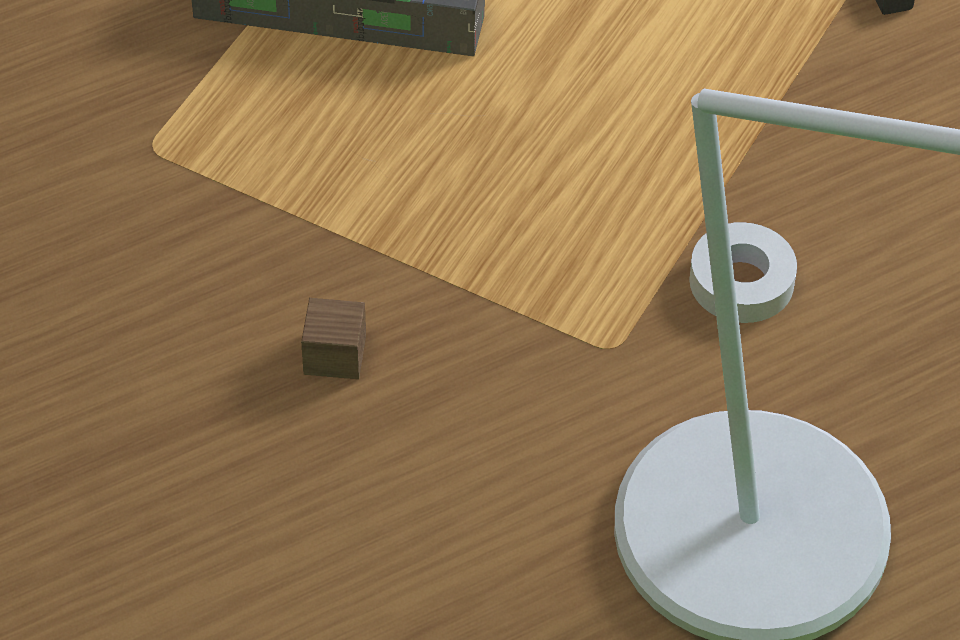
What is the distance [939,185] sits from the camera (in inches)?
70.12

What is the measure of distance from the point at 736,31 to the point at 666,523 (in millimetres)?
422

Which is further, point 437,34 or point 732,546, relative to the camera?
point 437,34

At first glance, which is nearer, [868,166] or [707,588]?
[707,588]

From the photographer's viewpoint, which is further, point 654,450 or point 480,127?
point 480,127

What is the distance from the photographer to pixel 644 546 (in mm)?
1585

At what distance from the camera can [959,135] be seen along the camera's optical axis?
4.198ft

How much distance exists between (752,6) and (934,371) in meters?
0.33

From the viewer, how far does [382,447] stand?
5.408ft

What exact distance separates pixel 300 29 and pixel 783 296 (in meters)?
0.40

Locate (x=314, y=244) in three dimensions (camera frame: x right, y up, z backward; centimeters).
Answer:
(-10.7, 4.9, -174.5)

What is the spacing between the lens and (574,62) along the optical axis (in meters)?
1.84

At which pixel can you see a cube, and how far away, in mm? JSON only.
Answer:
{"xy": [333, 338], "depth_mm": 1655}

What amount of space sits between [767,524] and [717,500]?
33 millimetres

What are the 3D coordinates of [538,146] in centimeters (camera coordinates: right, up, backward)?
(3.9, 11.5, -179.8)

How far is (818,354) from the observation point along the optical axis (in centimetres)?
169.5

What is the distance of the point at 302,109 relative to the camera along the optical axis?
5.958ft

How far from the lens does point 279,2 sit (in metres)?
1.84
